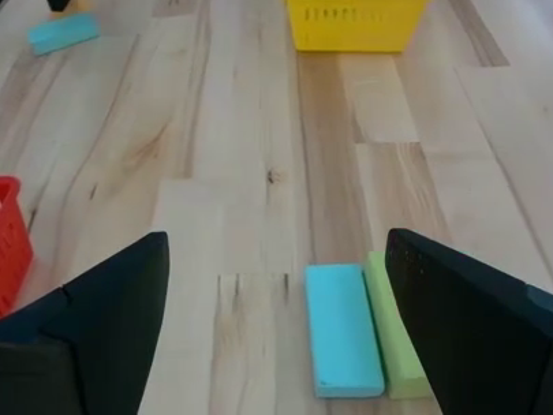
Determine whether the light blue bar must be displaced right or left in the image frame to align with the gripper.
left

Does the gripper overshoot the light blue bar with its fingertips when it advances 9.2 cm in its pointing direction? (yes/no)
yes

